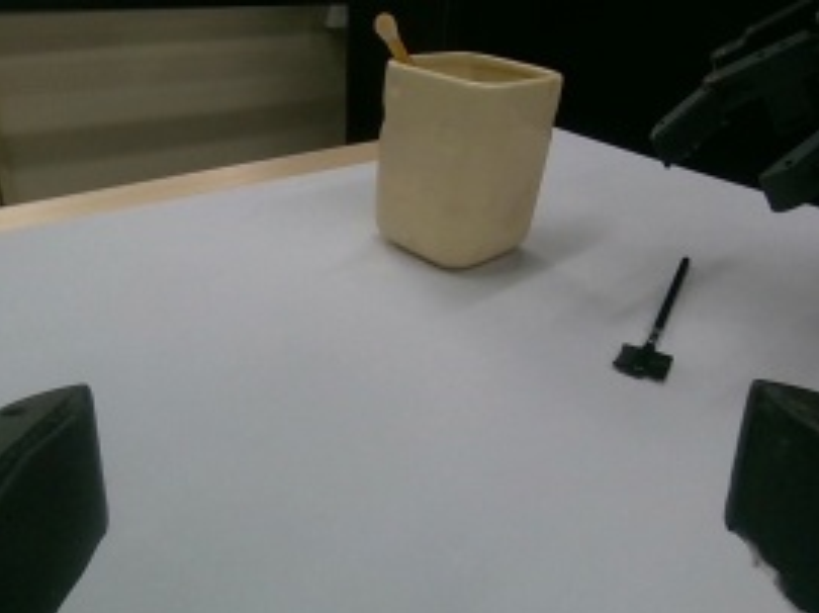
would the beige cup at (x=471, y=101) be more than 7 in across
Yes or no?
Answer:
No
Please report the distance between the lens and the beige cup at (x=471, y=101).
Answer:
34.5 cm or so.
